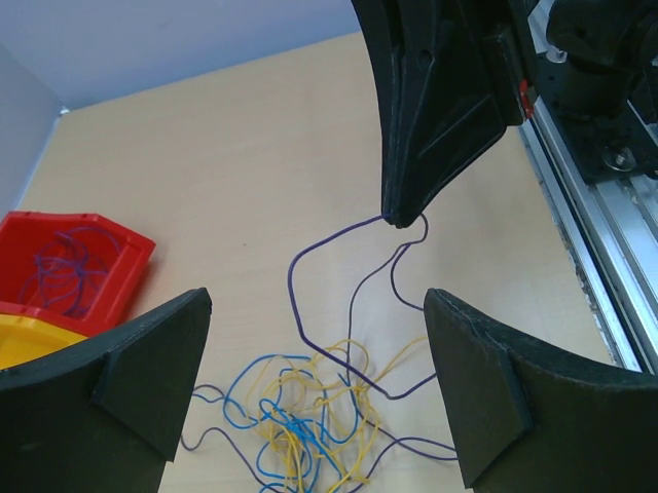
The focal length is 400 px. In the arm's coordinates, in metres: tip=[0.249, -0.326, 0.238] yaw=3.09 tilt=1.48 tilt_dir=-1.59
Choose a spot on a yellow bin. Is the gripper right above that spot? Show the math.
Yellow bin: pixel (19, 333)
Where the gripper would land: (402, 416)
Error right in the picture ≈ -0.364 m
Error up in the picture ≈ 0.084 m
Picture right, in the arm's axes = (cos(yaw), sin(yaw)) = (cos(3.09), sin(3.09)) = (-0.999, 0.052)
Picture up, in the arm's axes = (-sin(yaw), cos(yaw)) = (-0.052, -0.999)
Move = error right · picture right + error up · picture up = -0.364 · (-0.999, 0.052) + 0.084 · (-0.052, -0.999) = (0.359, -0.103) m
New position = tip + move = (0.249, -0.326) + (0.359, -0.103) = (0.608, -0.429) m
Length of the move = √(0.359² + (-0.103)²) = 0.373 m
Lined up (within 0.02 m)? 0.373 ≥ 0.02, so no
